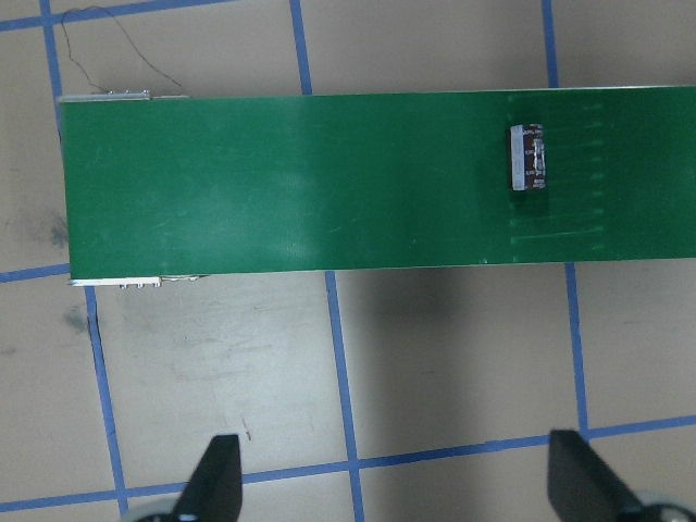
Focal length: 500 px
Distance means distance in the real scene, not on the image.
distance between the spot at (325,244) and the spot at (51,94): 12 inches
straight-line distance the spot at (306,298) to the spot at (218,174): 6 inches
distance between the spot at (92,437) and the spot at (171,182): 11 inches
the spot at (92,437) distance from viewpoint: 20 inches
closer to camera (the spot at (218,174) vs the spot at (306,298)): The spot at (218,174)
